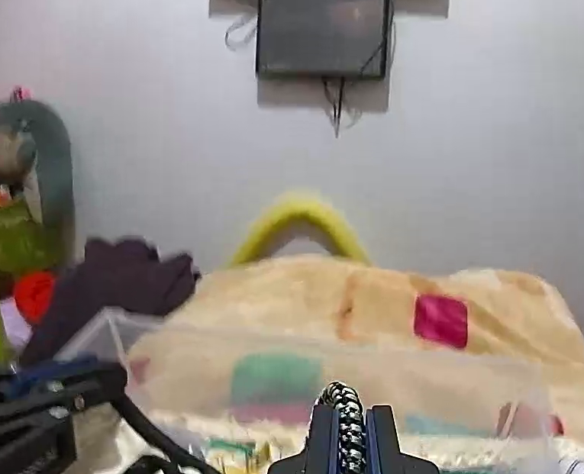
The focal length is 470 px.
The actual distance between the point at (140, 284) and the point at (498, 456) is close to 719 mm.
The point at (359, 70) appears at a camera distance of 1334 mm.
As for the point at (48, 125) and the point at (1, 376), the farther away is the point at (48, 125).
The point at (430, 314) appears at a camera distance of 684 mm.
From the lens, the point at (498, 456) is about 228 mm away.
